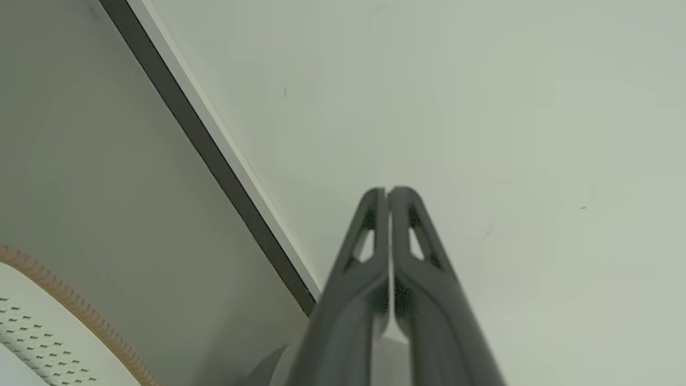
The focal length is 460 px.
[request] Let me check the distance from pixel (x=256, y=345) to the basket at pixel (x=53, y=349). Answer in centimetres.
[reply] ~46.7 cm
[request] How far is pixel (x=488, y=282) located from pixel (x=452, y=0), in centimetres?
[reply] ~54.3 cm
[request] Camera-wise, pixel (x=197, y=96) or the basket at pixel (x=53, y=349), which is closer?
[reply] The basket at pixel (x=53, y=349)
